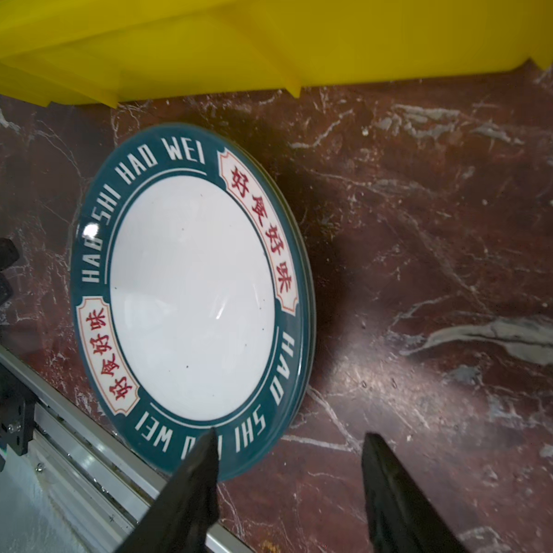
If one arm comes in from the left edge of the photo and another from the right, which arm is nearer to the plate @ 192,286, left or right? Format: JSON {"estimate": "left"}
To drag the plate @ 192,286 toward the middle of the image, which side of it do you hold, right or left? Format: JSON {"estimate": "right"}
